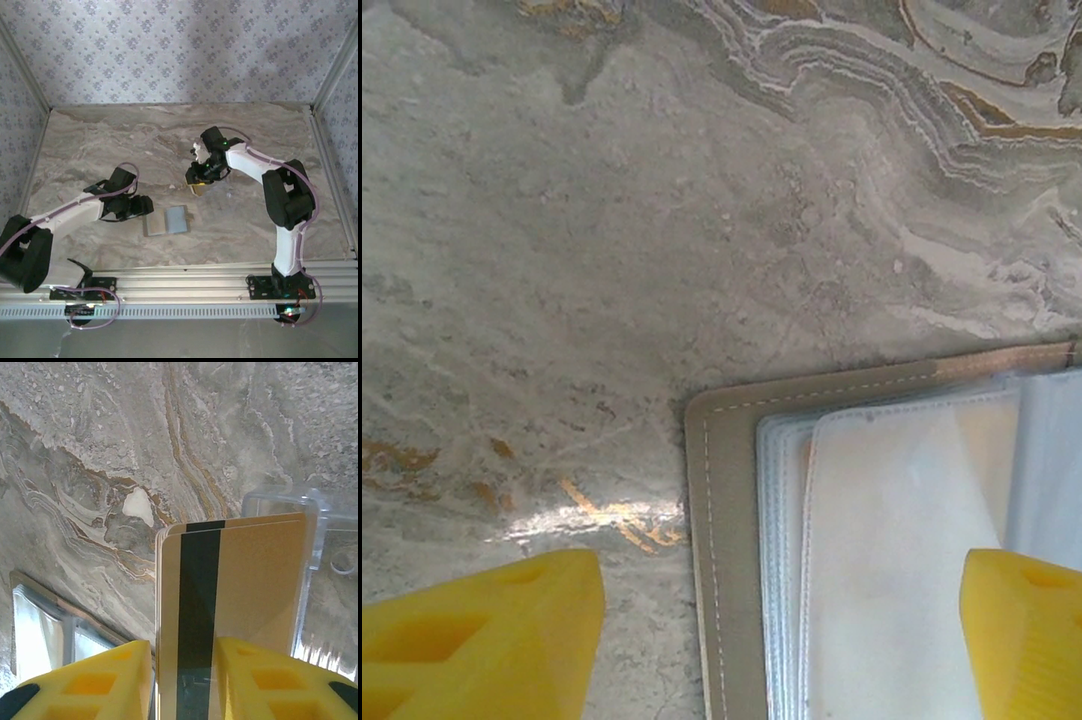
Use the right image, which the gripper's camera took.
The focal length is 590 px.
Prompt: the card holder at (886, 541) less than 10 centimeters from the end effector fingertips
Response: yes

